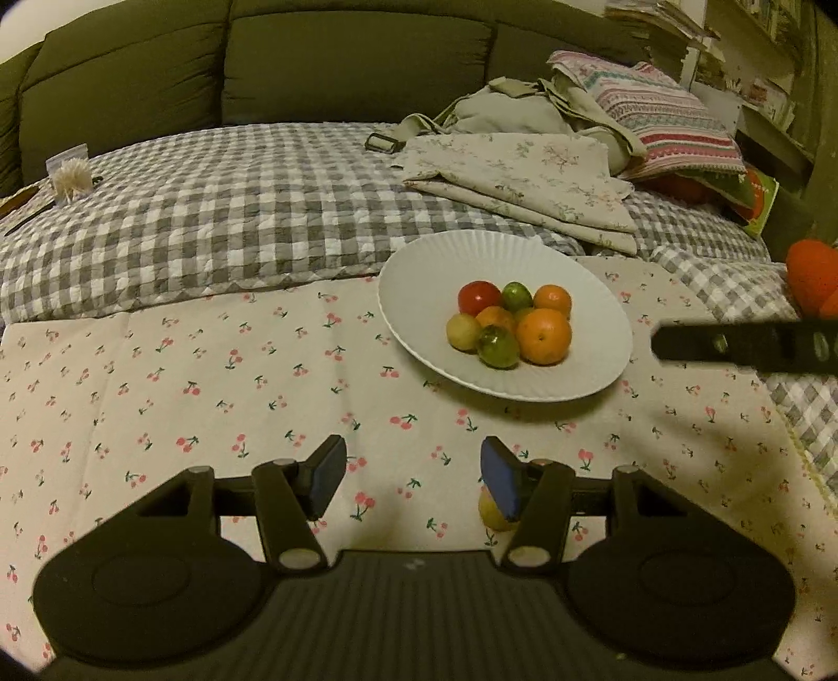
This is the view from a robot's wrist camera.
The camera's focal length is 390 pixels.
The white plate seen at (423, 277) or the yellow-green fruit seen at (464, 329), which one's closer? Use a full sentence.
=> In this photo, of the yellow-green fruit seen at (464, 329) and the white plate seen at (423, 277), the one closer to the camera is the yellow-green fruit.
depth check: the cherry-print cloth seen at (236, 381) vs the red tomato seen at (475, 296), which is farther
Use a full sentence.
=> In this photo, of the cherry-print cloth seen at (236, 381) and the red tomato seen at (475, 296), the more distant one is the red tomato.
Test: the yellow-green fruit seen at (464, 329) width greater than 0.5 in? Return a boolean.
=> true
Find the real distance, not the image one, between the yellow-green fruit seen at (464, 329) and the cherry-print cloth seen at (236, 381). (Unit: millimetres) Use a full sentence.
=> The distance separating the yellow-green fruit seen at (464, 329) and the cherry-print cloth seen at (236, 381) is roughly 168 mm.
